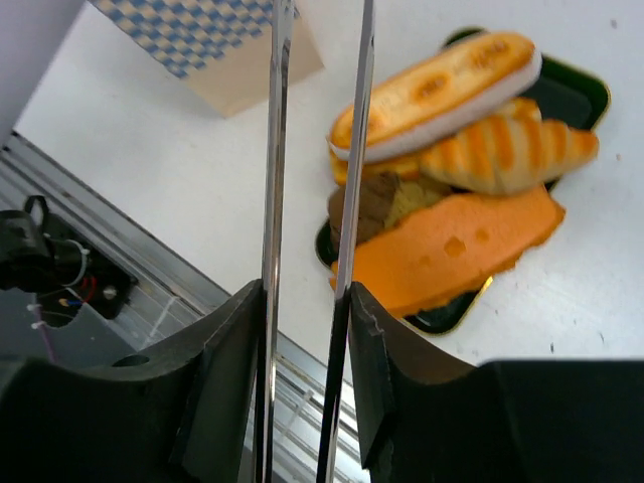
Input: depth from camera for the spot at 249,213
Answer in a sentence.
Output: From the viewpoint of this photo, the spot at 249,213 is 50.5 centimeters away.
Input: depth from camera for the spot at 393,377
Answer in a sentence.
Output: From the viewpoint of this photo, the spot at 393,377 is 6.6 centimeters away.
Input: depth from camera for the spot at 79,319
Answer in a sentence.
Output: From the viewpoint of this photo, the spot at 79,319 is 55.8 centimeters away.
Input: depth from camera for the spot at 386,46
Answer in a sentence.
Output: From the viewpoint of this photo, the spot at 386,46 is 48.1 centimeters away.
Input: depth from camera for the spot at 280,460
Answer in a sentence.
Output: From the viewpoint of this photo, the spot at 280,460 is 45.6 centimeters away.
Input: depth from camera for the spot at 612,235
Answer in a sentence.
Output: From the viewpoint of this photo, the spot at 612,235 is 38.9 centimeters away.
